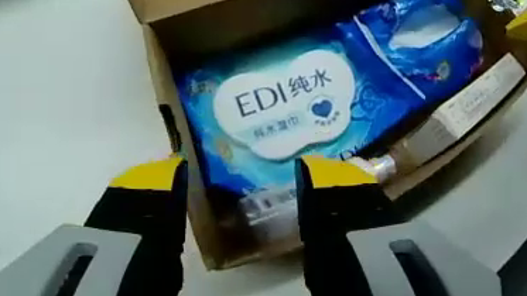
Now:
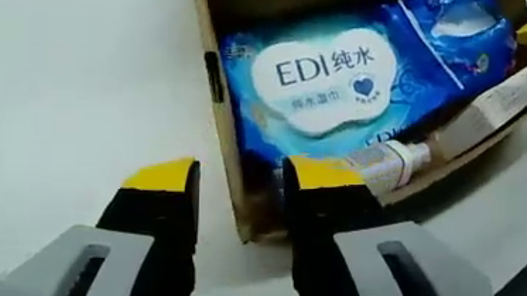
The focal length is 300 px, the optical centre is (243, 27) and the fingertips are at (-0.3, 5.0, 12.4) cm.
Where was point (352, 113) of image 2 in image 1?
[312, 136]
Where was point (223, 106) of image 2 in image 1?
[183, 151]
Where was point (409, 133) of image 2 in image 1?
[371, 148]
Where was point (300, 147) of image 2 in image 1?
[267, 171]
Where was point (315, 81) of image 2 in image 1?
[274, 108]
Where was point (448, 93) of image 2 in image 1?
[409, 105]
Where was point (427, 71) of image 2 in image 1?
[386, 85]
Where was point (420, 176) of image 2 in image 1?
[389, 186]
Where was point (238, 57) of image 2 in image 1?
[199, 92]
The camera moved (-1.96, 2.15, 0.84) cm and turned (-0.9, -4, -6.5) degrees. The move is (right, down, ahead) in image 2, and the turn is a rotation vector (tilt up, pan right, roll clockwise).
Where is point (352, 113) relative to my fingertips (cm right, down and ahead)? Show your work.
In image 1: (312, 136)
Lens distortion: too large to triangulate
Depth: about 18.8 cm
Right of the camera: about 7.4 cm
Down from the camera: about 5.8 cm
From the fingertips = (right, down, depth) - fingertips = (7.4, 5.8, 18.8) - (-0.3, 5.0, 12.4) = (7.7, 0.8, 6.4) cm
Would the fingertips close on that exact spot? no
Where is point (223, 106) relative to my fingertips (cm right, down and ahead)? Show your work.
In image 1: (183, 151)
Lens distortion: too large to triangulate
Depth: about 13.9 cm
Right of the camera = (x - centre x) * depth / focal length = (223 - 243) * 13.9 / 300 = -0.9 cm
Down from the camera = (y - centre y) * depth / focal length = (106 - 27) * 13.9 / 300 = 3.7 cm
From the fingertips = (right, down, depth) - fingertips = (-0.9, 3.7, 13.9) - (-0.3, 5.0, 12.4) = (-0.6, -1.3, 1.5) cm
Would the fingertips close on that exact spot? maybe
